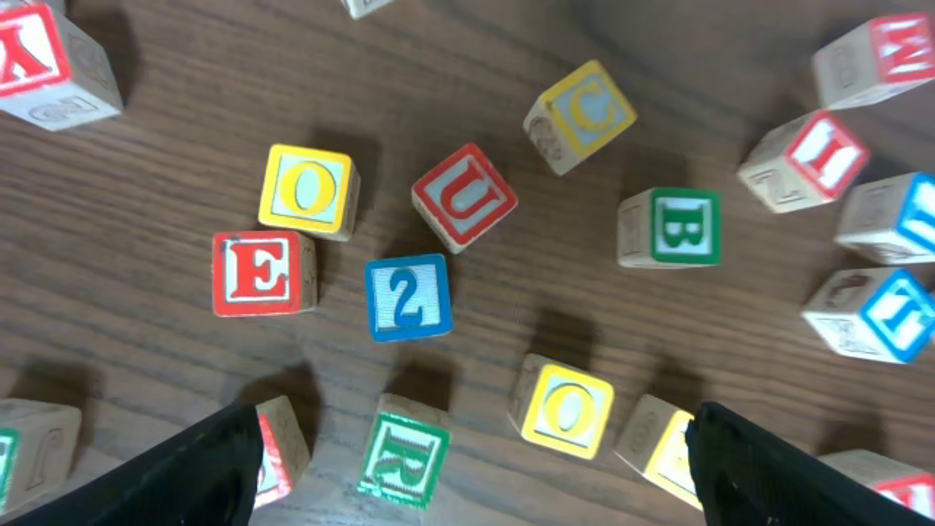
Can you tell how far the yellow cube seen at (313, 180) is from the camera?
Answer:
about 0.171 meters
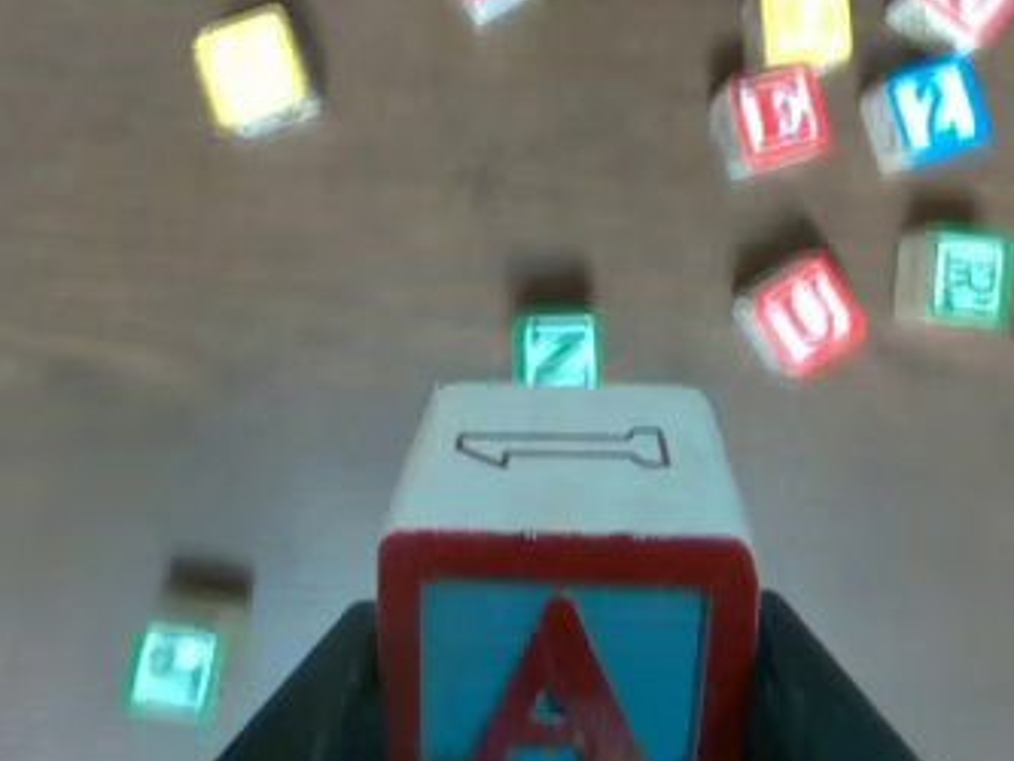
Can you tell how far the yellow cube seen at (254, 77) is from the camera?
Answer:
about 0.327 meters
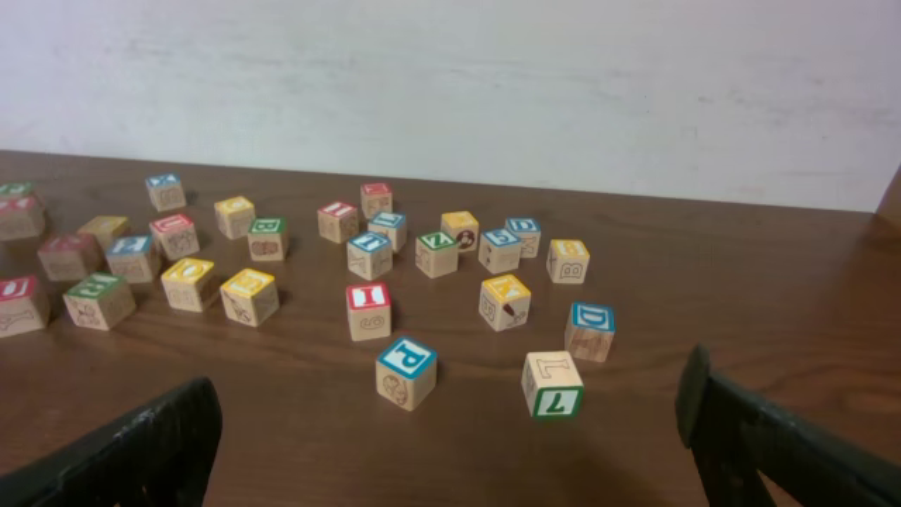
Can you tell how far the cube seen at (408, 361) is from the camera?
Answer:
about 0.291 meters
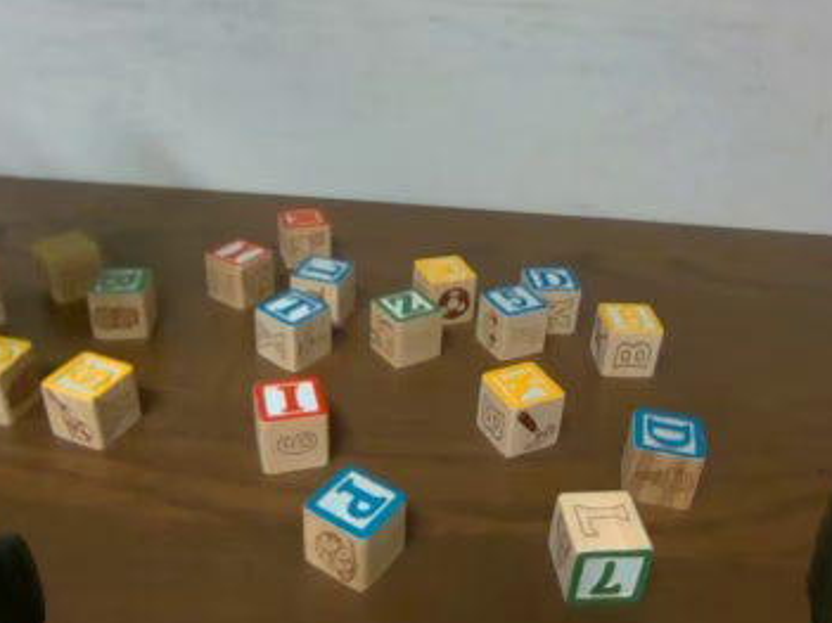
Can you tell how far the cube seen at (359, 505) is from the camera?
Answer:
about 0.293 meters
